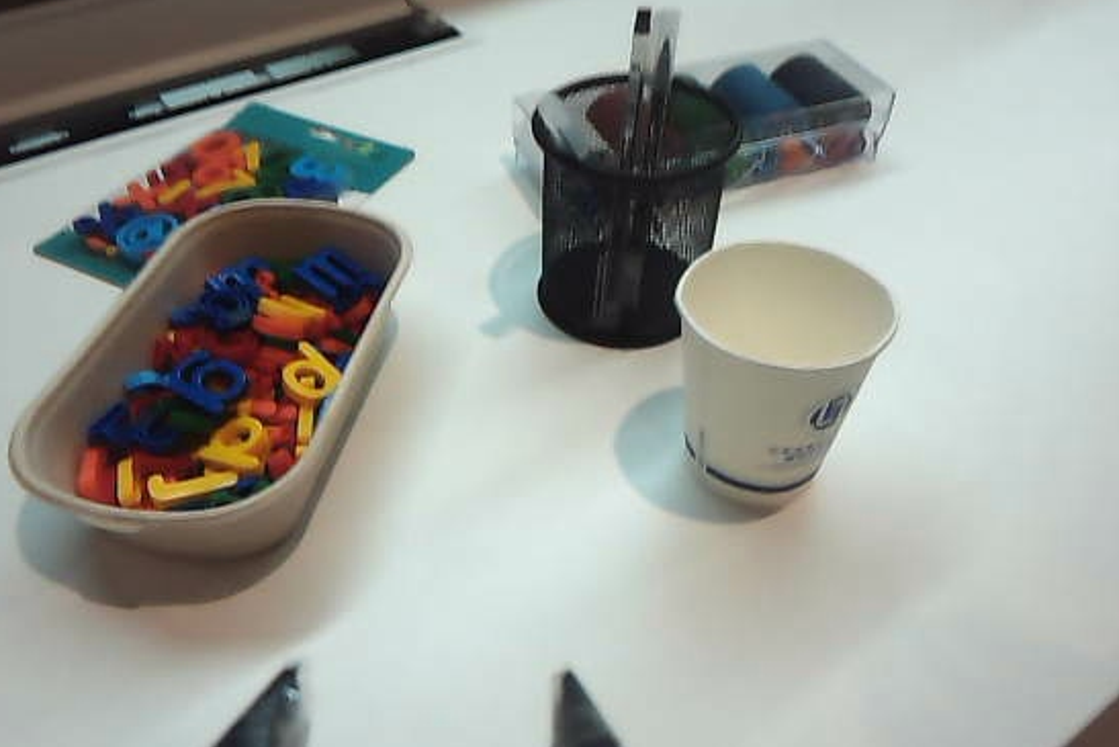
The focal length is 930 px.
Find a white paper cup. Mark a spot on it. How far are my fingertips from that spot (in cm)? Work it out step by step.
Where the fingertips would meet: at (425, 708), depth ≈ 9.5 cm
White paper cup: at (780, 369), depth ≈ 30.0 cm
Forward = object depth − fingertip depth = 30.0 − 9.5 = 20.5 cm
Right of the fingertips ≈ 9.5 cm
Down from the fingertips ≈ -2.7 cm
Distance = √(forward² + right² + down²) = √(20.5² + 9.5² + (-2.7)²) = 22.8 cm
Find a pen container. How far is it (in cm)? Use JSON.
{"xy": [631, 211], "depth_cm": 38.4}
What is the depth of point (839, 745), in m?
0.295
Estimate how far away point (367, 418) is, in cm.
40.4
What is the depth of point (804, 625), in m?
0.327
